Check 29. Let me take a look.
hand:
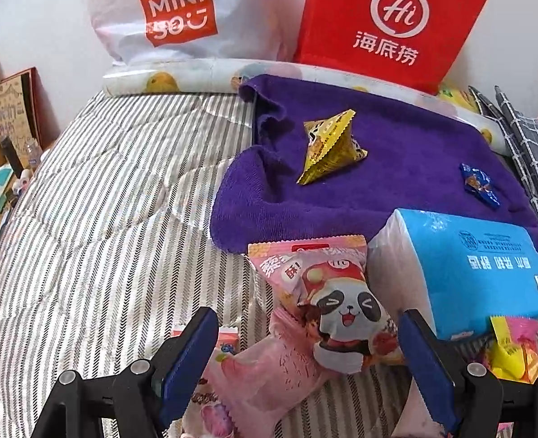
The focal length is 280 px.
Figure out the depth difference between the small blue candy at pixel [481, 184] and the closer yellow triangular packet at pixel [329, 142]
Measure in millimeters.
55
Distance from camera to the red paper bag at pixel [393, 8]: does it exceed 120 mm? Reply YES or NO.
YES
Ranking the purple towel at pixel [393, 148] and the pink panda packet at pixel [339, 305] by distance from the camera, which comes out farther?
purple towel
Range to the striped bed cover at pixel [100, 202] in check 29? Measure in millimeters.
203
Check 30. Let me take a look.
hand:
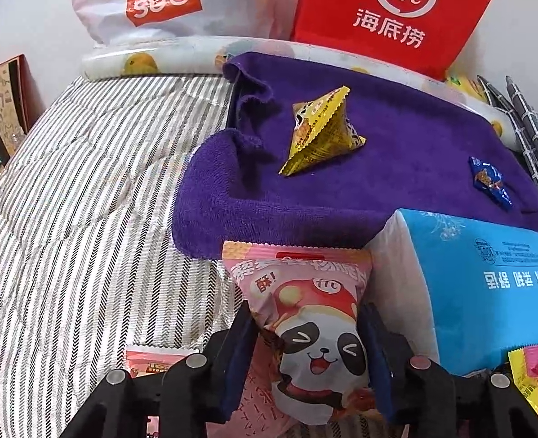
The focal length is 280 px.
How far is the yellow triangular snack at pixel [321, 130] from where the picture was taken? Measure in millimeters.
168
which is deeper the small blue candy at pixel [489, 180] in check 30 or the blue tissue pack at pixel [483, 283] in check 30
small blue candy
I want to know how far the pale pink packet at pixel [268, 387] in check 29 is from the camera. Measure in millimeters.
112
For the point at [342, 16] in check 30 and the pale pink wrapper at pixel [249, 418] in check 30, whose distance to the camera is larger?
point at [342, 16] in check 30
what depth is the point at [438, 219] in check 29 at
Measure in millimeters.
150
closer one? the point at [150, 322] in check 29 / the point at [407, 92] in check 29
point at [150, 322] in check 29
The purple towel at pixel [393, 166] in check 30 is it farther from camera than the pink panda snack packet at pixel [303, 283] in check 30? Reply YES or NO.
YES
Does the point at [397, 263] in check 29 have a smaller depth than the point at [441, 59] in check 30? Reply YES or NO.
YES
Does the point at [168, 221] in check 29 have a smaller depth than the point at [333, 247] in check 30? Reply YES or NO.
NO
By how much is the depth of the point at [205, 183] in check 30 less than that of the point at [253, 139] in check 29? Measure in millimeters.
77
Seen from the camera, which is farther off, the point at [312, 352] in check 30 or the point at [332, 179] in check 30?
point at [332, 179] in check 30
